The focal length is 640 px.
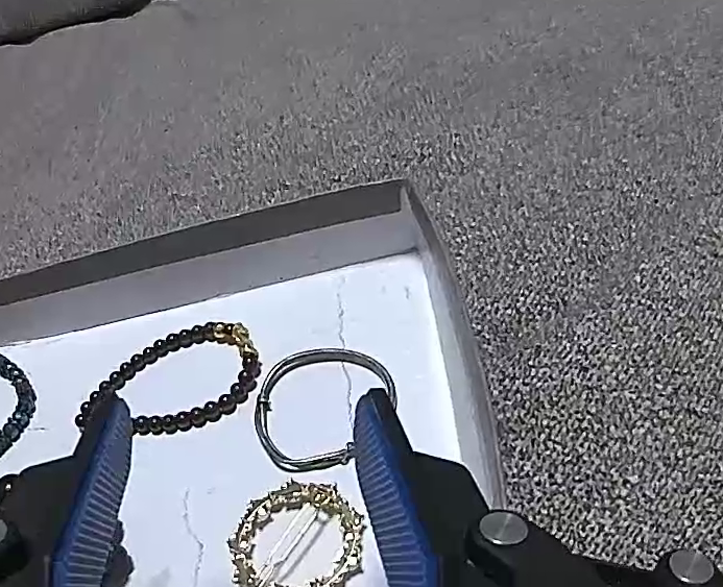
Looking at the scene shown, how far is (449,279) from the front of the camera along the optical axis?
19.8cm

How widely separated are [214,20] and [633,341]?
464 millimetres

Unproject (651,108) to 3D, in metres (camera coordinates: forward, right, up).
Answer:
(0.292, 0.150, 0.088)

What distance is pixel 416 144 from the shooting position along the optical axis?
31.5 cm

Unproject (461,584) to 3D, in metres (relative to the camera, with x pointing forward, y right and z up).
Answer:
(0.078, 0.014, -0.038)

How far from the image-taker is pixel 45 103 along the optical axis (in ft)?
1.597

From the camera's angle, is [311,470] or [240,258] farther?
[240,258]

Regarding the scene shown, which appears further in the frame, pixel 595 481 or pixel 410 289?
pixel 410 289

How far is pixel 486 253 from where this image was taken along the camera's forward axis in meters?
0.251

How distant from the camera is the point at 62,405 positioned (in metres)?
0.242

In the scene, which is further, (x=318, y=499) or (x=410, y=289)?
(x=410, y=289)

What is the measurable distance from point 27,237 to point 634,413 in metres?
0.328

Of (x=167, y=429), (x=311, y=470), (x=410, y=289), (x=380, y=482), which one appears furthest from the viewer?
(x=410, y=289)

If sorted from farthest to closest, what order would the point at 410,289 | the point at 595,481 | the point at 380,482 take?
the point at 410,289 → the point at 595,481 → the point at 380,482

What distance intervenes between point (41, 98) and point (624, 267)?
1.625 ft

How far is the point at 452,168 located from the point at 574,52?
0.131 metres

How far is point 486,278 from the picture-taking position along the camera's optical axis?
24.1 cm

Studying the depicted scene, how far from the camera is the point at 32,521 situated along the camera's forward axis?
7.9cm

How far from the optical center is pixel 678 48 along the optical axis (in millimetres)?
328

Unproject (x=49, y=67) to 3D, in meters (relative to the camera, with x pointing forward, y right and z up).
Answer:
(0.551, -0.301, 0.224)

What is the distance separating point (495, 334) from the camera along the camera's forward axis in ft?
0.726

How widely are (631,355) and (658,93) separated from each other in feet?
0.561

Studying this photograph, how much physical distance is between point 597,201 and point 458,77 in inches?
5.38
